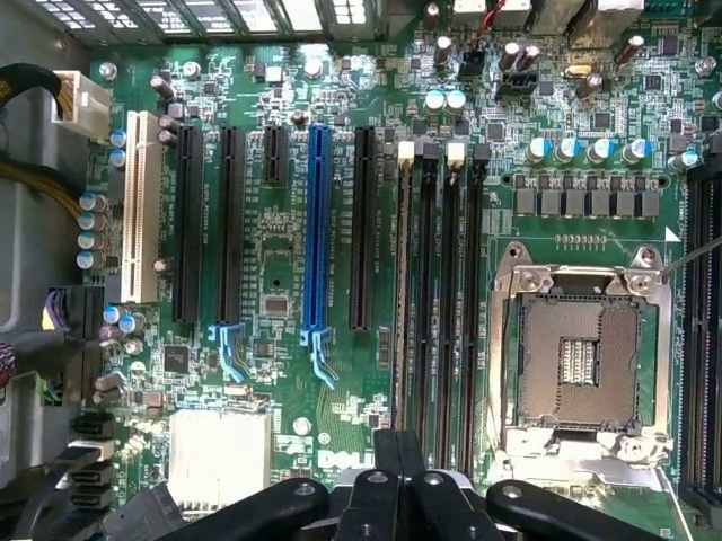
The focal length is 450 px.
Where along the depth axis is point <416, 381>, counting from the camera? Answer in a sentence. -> Point <416, 381> has a depth from the camera of 19.9 centimetres.
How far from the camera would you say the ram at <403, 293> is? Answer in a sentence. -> From where the picture was taken, the ram at <403, 293> is about 19.7 centimetres away.
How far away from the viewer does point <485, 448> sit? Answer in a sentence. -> Point <485, 448> sits 19.7 centimetres from the camera.
